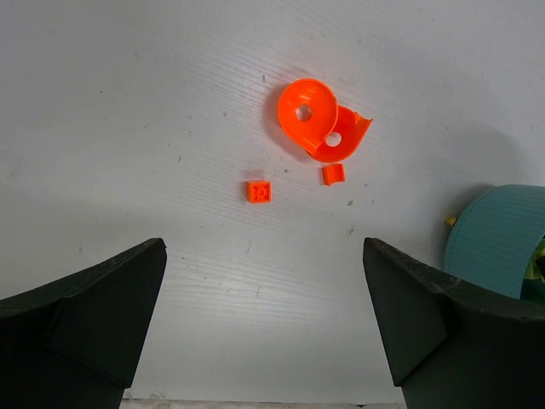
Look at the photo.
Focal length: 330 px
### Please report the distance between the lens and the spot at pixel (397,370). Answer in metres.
About 0.111 m.

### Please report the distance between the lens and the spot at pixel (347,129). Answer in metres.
About 0.264 m.

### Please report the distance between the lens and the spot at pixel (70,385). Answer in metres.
About 0.083 m.

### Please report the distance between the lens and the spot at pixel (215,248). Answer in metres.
About 0.267 m.

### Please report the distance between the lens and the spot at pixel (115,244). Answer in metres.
About 0.240 m.

